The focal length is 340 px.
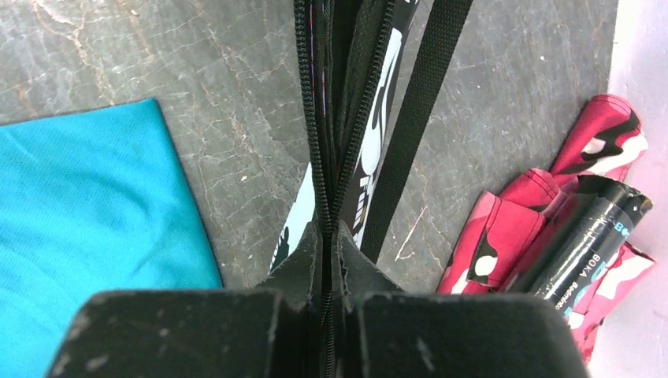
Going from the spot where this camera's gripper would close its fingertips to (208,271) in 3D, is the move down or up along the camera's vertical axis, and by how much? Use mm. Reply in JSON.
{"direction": "down", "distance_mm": 51}

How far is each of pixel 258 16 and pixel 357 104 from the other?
189 millimetres

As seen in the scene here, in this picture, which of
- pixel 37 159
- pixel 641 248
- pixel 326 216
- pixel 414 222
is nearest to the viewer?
pixel 326 216

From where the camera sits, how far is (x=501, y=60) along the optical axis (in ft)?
1.200

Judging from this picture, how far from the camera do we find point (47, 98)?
0.230 metres

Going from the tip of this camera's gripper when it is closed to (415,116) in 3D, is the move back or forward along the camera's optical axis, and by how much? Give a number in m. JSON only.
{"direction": "forward", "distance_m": 0.048}

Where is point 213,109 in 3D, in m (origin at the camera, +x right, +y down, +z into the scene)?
(-0.094, -0.065, 0.270)

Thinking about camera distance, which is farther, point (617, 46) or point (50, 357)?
point (617, 46)

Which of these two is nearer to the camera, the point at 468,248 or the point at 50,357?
the point at 50,357

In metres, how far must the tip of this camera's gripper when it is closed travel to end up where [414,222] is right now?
0.240

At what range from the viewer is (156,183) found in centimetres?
25.6

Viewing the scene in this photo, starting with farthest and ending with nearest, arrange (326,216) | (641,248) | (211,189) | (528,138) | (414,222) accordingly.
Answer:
(641,248), (528,138), (414,222), (211,189), (326,216)

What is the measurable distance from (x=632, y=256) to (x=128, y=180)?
1.887 ft

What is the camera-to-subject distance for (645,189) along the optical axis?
0.453 metres

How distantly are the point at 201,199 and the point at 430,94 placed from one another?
0.647ft

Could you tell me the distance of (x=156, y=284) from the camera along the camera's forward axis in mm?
266

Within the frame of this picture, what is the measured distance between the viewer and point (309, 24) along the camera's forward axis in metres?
0.110

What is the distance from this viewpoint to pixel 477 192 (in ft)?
1.295

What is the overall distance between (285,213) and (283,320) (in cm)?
27.7

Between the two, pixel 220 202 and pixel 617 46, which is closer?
pixel 220 202

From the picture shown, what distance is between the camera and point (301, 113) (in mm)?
298

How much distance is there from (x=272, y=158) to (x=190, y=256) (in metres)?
0.105

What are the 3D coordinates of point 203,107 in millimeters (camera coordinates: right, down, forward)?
(-101, -65, 267)

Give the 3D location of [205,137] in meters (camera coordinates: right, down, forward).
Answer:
(-0.101, -0.042, 0.273)

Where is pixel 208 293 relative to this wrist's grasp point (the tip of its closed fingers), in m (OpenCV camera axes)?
(-0.011, -0.006, -0.115)

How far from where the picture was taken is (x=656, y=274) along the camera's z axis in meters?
0.463

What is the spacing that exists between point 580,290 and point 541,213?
0.291 feet
